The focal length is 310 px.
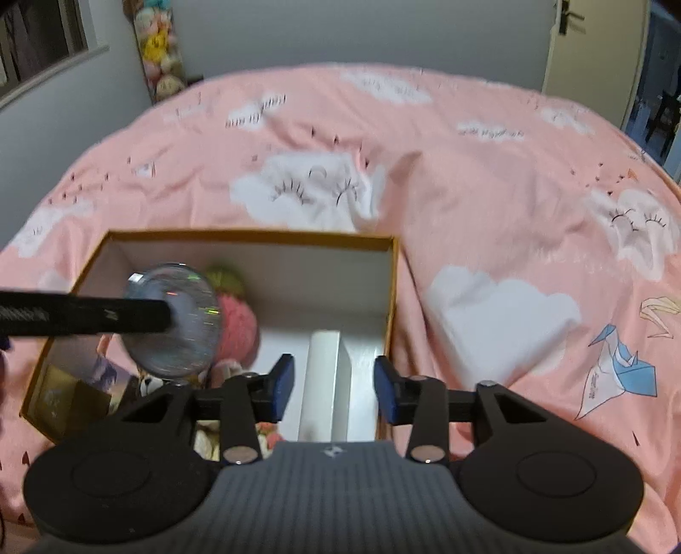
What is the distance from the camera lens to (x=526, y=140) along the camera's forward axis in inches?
22.35

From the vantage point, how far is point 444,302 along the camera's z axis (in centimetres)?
25.3

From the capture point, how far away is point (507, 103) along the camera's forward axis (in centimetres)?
75.3

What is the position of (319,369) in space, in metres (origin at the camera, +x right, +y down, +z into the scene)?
(-0.011, 0.061, 0.233)

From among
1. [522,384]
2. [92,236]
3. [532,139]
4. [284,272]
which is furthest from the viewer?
[532,139]

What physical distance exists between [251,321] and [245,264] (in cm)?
5.4

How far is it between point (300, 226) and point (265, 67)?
1.845 metres

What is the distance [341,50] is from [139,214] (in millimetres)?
1738

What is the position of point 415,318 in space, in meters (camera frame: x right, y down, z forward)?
(0.069, 0.027, 0.265)

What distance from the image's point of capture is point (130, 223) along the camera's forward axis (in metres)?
0.408

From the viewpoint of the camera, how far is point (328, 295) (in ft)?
0.996

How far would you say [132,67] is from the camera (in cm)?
137.9

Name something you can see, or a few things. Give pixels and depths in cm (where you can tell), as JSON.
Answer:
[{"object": "open cardboard box", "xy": [389, 290]}, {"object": "white box", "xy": [325, 384], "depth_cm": 22.5}, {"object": "bedspread", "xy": [467, 192], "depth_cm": 29.7}]

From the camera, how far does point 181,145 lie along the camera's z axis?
595mm

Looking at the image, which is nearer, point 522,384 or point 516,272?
point 522,384

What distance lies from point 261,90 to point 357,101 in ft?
0.821

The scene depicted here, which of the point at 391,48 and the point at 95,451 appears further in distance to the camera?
the point at 391,48

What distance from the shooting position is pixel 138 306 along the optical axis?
0.141 meters
